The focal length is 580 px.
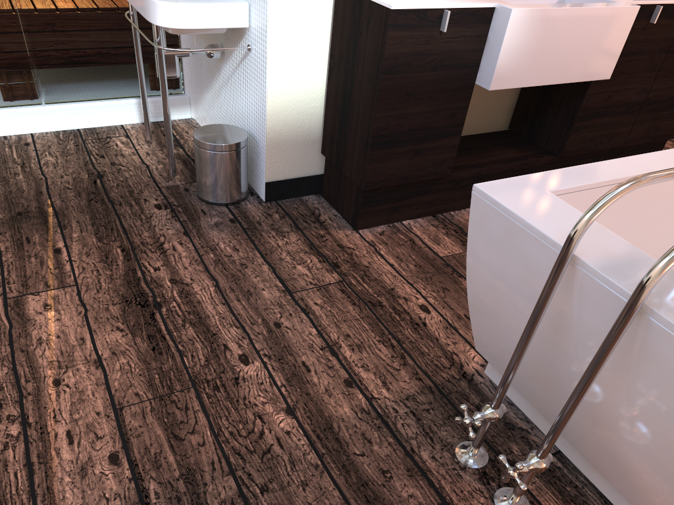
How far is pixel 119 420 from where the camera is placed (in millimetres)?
1519

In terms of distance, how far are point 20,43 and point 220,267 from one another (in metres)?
1.53

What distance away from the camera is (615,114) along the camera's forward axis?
8.61 feet

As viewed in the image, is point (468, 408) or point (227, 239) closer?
point (468, 408)

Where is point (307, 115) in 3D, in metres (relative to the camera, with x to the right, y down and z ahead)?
(-0.12, -0.64, 2.33)

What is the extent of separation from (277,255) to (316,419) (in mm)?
777

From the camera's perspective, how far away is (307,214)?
8.01 feet

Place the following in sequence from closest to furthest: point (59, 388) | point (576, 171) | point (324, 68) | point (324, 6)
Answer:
point (576, 171), point (59, 388), point (324, 6), point (324, 68)

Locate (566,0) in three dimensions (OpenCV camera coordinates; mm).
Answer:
(935, -1122, 2378)

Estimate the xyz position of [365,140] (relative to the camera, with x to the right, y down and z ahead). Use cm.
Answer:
(10, -49, 211)

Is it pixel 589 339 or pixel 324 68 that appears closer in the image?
pixel 589 339

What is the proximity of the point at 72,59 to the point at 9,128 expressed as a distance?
0.45m

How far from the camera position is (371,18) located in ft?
6.25

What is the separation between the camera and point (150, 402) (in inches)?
62.0

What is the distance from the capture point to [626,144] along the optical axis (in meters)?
2.81

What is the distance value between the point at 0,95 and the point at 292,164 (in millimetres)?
1455

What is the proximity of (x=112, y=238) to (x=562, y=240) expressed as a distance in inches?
65.2

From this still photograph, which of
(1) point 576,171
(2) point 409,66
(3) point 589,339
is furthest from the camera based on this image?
(2) point 409,66

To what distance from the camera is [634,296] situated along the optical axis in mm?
943

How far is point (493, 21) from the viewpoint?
6.55 ft

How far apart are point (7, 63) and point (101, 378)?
5.98 feet

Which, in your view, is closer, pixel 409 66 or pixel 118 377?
pixel 118 377

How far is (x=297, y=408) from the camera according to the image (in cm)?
160
